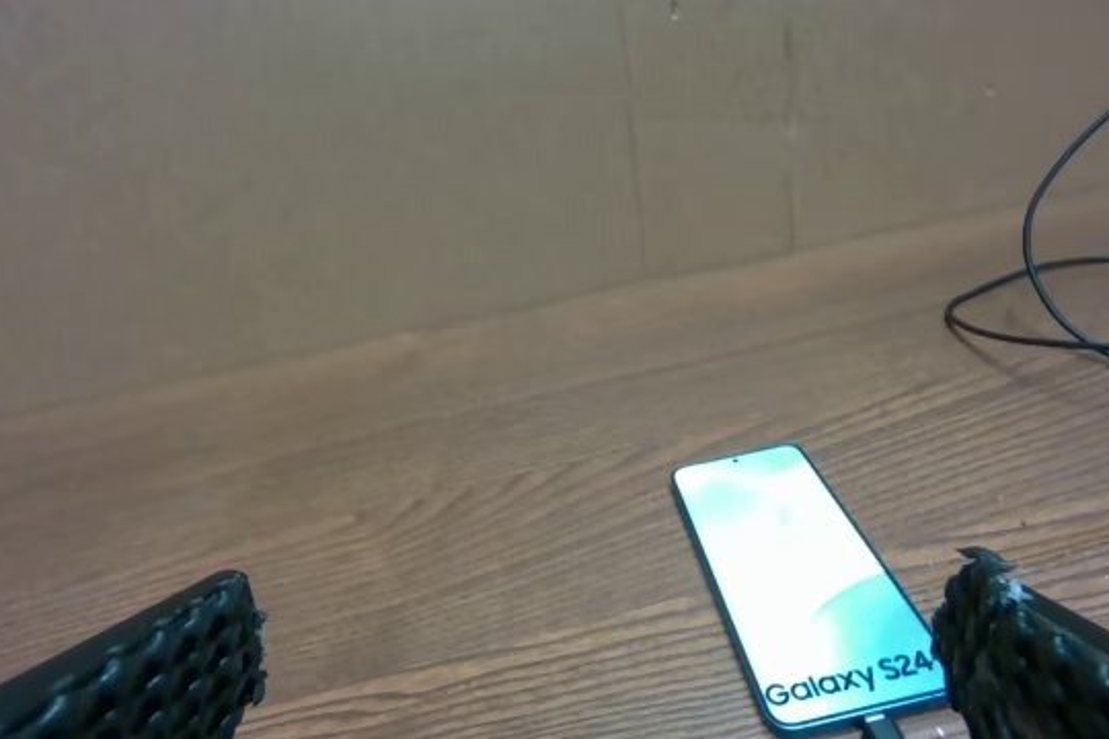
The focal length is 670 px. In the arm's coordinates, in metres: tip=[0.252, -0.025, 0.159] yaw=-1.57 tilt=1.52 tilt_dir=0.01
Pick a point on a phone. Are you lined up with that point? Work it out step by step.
Phone: at (828, 627)
Going straight down, the gripper lands: below the picture
Gap right in the picture ≈ 0.082 m
Gap up in the picture ≈ 0.121 m
Picture right, in the arm's axes = (cos(yaw), sin(yaw)) = (cos(-1.57), sin(-1.57)) = (0.001, -1.000)
Picture up, in the arm's axes = (-sin(yaw), cos(yaw)) = (1.000, 0.001)
Move = gap right * picture right + gap up * picture up = 0.082 * (0.001, -1.000) + 0.121 * (1.000, 0.001) = (0.121, -0.082) m
Goal = tip + move = (0.252, -0.025) + (0.121, -0.082) = (0.373, -0.107) m
Length of the move = sqrt(0.121^2 + (-0.082)^2) = 0.146 m
Lined up (within 0.02 m)? 0.146 >= 0.02, so no
